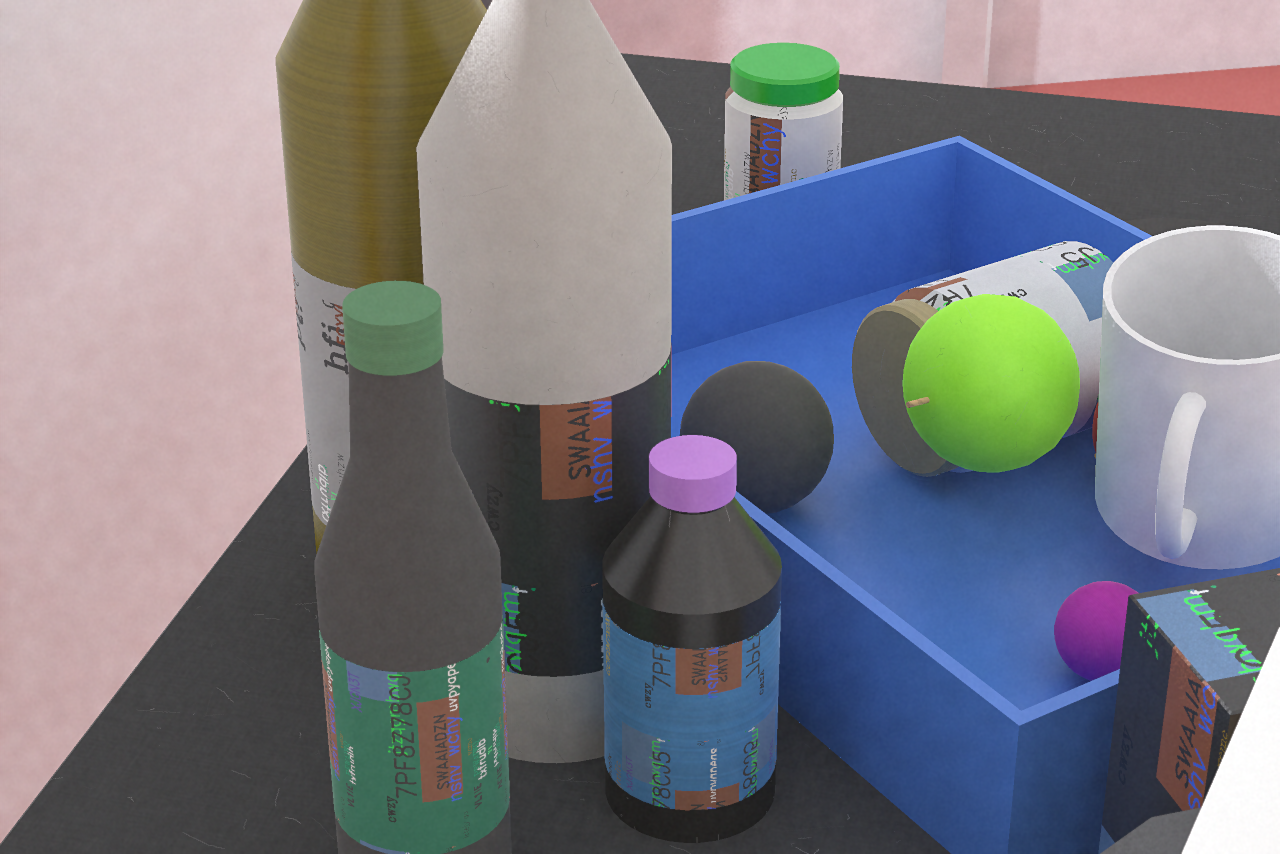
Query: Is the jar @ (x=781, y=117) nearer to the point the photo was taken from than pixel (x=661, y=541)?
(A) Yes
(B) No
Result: B
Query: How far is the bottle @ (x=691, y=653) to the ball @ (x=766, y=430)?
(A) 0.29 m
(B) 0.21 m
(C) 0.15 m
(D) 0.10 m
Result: B
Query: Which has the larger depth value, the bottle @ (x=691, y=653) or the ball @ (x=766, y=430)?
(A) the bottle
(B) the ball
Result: B
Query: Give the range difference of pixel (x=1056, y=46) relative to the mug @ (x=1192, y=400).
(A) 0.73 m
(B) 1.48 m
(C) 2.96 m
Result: C
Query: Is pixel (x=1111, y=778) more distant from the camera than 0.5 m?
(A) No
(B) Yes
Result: B
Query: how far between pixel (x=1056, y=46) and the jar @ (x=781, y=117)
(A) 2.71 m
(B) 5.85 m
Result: A
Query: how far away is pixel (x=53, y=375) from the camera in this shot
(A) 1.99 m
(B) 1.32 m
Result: B
